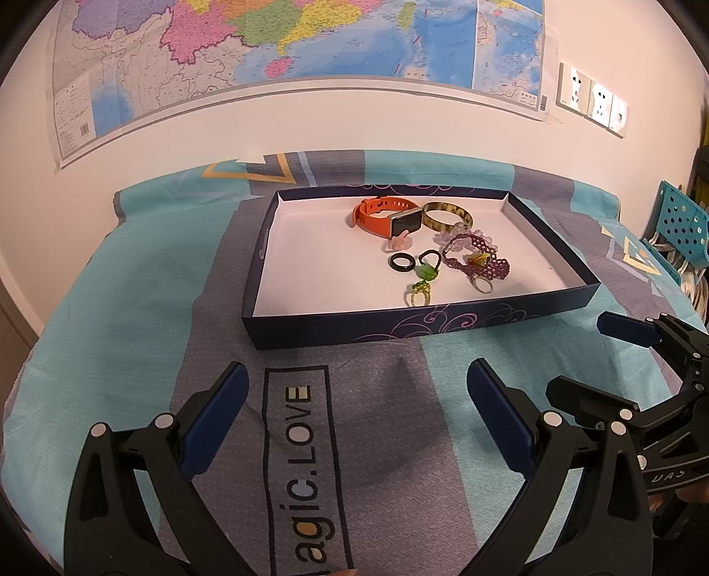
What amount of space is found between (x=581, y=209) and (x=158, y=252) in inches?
28.62

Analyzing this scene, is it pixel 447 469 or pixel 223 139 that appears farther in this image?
pixel 223 139

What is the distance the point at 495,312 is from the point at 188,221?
35.7 cm

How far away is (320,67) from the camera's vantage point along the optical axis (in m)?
0.274

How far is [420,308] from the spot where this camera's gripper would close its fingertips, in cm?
5.2

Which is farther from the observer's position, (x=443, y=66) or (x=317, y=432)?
(x=443, y=66)

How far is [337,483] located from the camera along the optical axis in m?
0.110

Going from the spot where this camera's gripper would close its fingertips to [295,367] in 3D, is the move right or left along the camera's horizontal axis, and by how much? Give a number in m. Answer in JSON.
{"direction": "left", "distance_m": 0.038}

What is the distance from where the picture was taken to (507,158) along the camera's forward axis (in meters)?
0.374

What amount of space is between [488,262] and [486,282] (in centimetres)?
2.1

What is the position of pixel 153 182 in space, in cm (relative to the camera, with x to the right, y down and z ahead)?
(-32.8, -16.7, 32.5)

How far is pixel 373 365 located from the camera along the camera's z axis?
0.164 metres

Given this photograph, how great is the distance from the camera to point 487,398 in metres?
0.085

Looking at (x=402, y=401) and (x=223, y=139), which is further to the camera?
(x=223, y=139)

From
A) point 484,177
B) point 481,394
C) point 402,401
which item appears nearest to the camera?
point 481,394

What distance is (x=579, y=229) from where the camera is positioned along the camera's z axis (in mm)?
307

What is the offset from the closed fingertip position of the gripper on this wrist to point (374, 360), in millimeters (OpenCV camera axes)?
(11, 12, 36)

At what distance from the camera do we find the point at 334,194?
0.293 metres

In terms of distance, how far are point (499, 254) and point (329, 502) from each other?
25.9 centimetres

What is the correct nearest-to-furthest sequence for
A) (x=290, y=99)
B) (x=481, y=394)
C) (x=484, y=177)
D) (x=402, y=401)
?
(x=481, y=394)
(x=402, y=401)
(x=290, y=99)
(x=484, y=177)

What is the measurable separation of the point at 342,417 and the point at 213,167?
37.5 centimetres

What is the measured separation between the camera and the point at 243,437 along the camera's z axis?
0.124m

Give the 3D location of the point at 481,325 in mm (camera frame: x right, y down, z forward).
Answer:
(90, 28, 181)

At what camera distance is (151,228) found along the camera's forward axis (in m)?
0.295

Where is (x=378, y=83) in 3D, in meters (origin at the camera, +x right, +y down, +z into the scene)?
(0.029, -0.276, 0.296)

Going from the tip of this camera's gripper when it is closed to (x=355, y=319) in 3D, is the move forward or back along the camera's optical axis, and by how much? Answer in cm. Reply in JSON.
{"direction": "forward", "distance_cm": 2.7}

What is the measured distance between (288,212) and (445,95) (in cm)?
28.2
